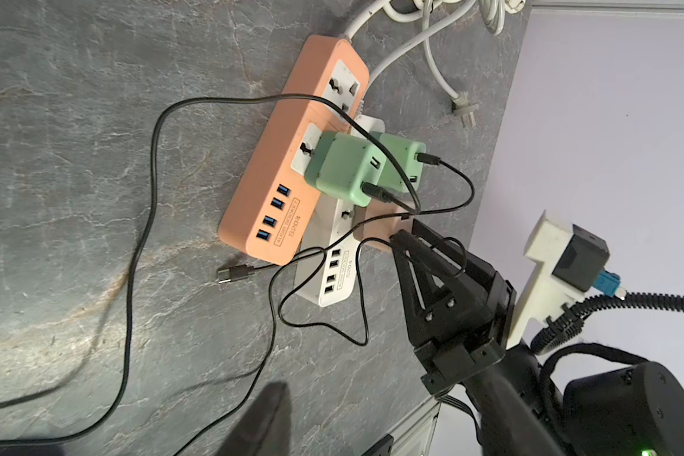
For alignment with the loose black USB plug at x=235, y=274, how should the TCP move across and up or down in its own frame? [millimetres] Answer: It's 106 millimetres to the left and 102 millimetres down in the gripper's frame.
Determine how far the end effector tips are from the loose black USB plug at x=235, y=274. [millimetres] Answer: 225 millimetres from the fingertips.
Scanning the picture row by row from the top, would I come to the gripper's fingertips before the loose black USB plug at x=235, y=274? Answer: No.
